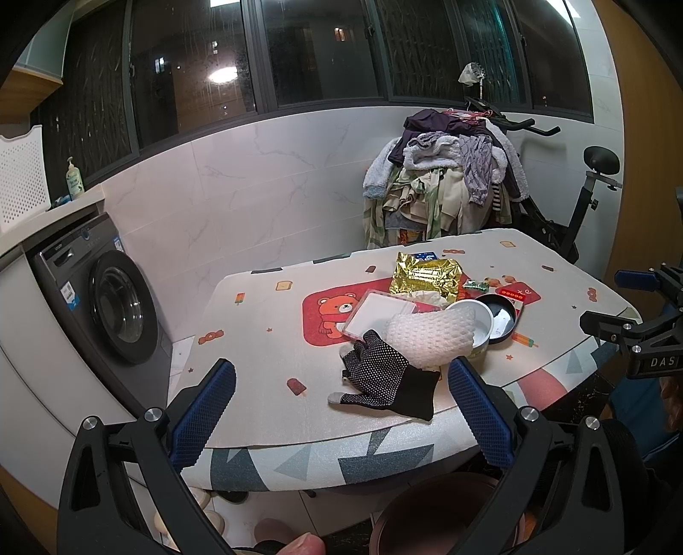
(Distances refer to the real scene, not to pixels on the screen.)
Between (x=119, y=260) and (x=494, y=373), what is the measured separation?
129.1cm

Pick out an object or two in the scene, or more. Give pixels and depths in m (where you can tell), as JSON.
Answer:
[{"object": "washing machine", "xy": [102, 299]}, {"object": "black lid", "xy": [504, 316], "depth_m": 0.384}, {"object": "empty white cup", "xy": [480, 318], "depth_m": 0.358}, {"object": "dotted black glove", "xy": [384, 377], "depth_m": 0.333}, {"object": "gold foil wrapper", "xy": [427, 275], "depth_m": 0.470}, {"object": "white foam net", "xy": [428, 335]}]

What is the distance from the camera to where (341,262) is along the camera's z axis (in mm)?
711

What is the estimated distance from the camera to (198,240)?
3.714 ft

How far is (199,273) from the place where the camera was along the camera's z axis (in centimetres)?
120.1

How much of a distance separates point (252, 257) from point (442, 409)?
1174 mm

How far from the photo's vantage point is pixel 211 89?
95.9 cm

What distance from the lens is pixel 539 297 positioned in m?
0.443

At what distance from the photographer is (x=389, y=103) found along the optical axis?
125.7 cm

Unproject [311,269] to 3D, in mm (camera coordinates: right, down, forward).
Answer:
(-76, -40, 703)

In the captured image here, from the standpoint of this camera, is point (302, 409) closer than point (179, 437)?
No

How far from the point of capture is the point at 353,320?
0.456m

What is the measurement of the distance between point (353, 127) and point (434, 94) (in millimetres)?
842

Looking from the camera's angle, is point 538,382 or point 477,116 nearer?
point 538,382

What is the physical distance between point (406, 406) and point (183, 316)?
4.366ft

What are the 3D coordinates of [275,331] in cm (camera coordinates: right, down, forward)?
(-12.5, 9.3, 49.6)

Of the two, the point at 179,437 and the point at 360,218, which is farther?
the point at 360,218

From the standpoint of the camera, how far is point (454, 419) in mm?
289
